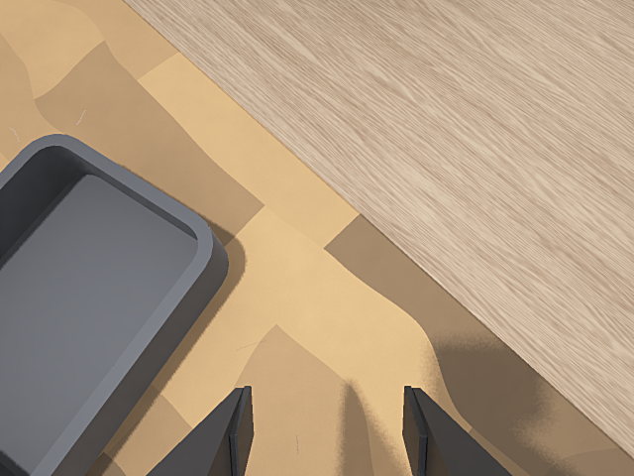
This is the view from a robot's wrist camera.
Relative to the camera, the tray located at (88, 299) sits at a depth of 25.8cm.
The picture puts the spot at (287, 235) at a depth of 27.2cm.
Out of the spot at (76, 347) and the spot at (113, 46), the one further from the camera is the spot at (113, 46).
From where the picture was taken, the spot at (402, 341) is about 24.9cm away.
